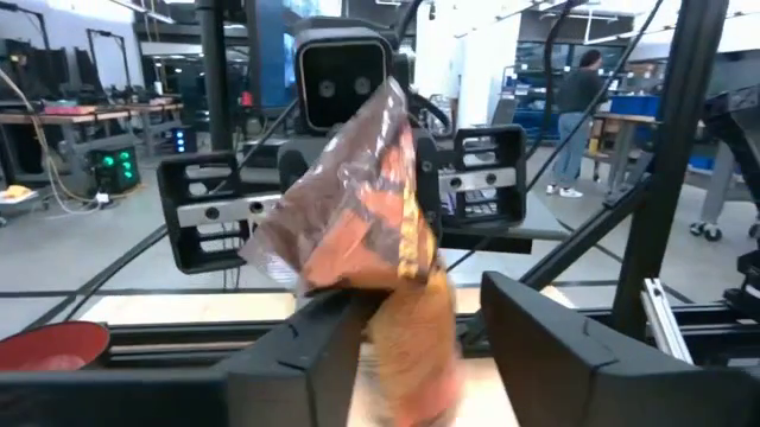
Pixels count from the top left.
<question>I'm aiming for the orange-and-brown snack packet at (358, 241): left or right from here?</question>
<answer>Left, I think.</answer>
